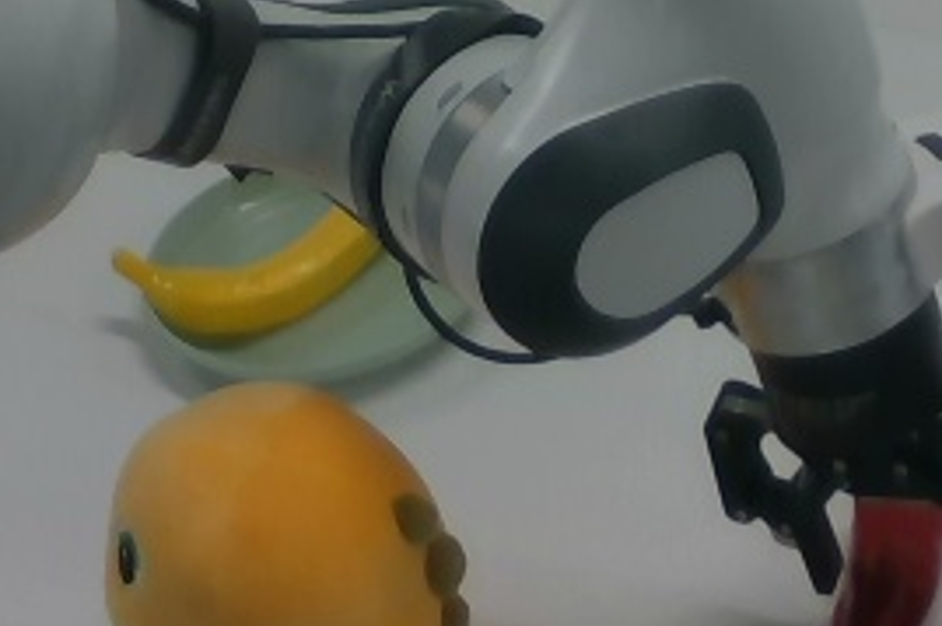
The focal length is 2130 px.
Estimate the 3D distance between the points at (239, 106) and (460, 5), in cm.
9.5
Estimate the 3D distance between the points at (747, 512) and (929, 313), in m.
0.146
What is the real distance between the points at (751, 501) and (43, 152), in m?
0.414
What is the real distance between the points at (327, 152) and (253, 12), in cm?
6.3
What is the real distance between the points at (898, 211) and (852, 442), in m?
0.101
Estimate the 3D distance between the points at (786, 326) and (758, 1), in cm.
13.6
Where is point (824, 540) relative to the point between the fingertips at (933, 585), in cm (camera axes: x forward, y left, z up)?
1.4, 4.3, 1.6
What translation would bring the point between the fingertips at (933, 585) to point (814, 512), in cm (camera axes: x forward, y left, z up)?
-2.4, 5.4, 3.5
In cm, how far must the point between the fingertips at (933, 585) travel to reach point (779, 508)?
7.2
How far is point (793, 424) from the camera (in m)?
0.813
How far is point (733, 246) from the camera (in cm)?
70.3
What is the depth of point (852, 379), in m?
0.783
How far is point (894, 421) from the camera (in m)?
0.794
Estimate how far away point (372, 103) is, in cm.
75.5
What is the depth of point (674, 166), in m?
0.682
